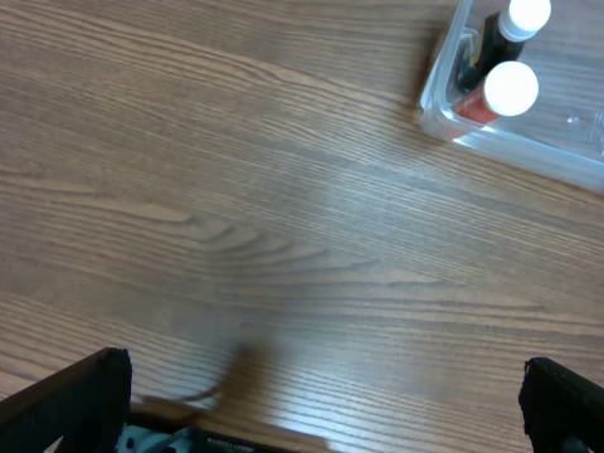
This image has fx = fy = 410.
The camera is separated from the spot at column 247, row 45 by 15.7 inches.
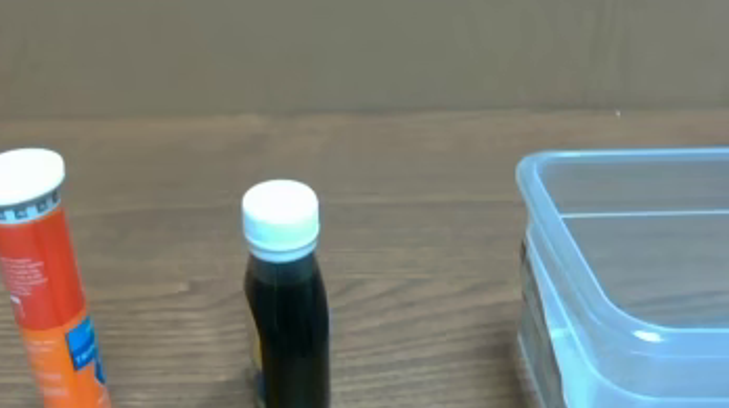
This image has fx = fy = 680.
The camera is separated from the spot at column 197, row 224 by 17.8 inches.
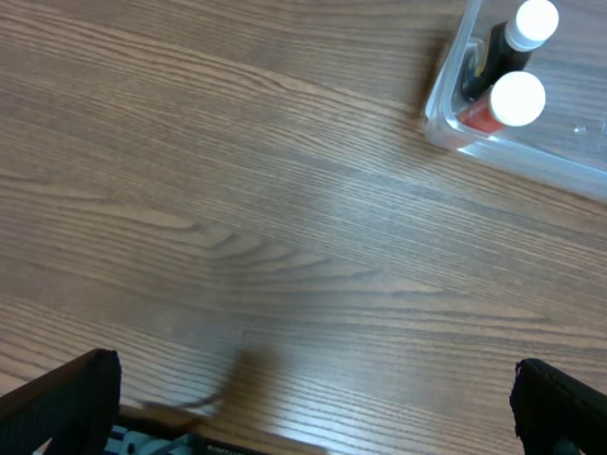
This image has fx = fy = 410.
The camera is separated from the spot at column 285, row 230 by 15.9 inches.
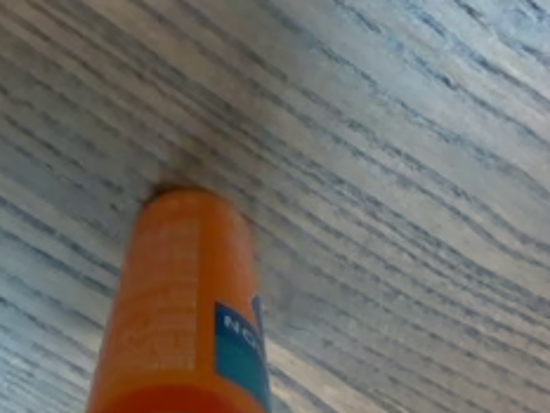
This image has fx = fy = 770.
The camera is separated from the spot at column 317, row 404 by 7.3 inches.
